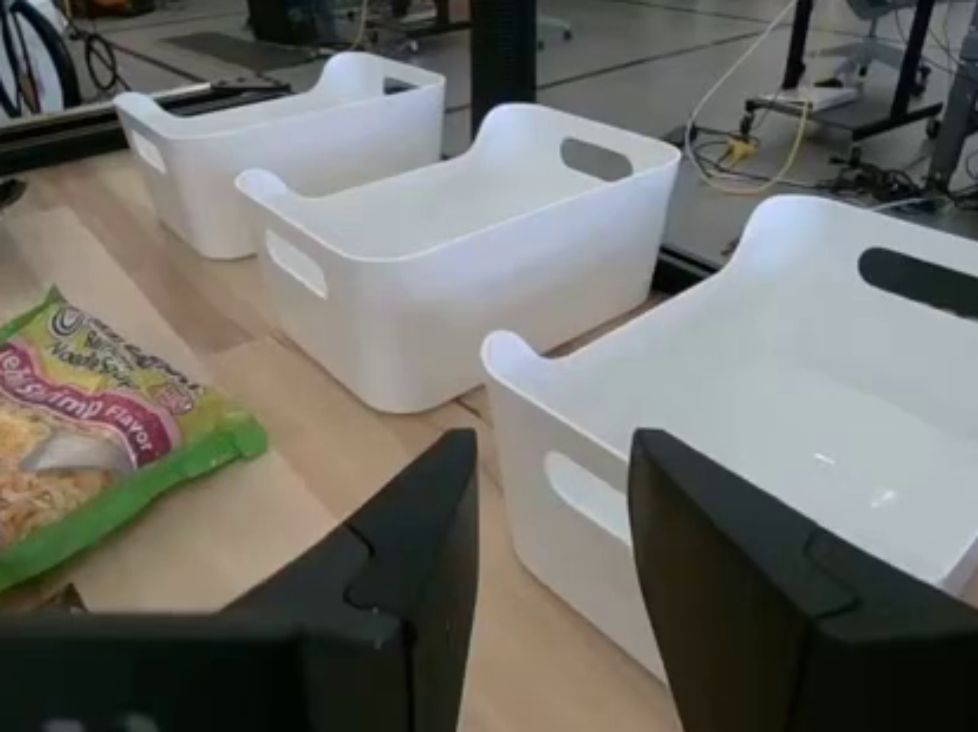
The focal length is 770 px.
Swiping the green-yellow Maruchan packet at 27,438 toward the gripper: left or right, from the camera's view?
Answer: right
If horizontal pixel positions are counted from the image's left edge, is the green-yellow Maruchan packet at 27,438's value smaller or larger than the gripper's?
Answer: smaller
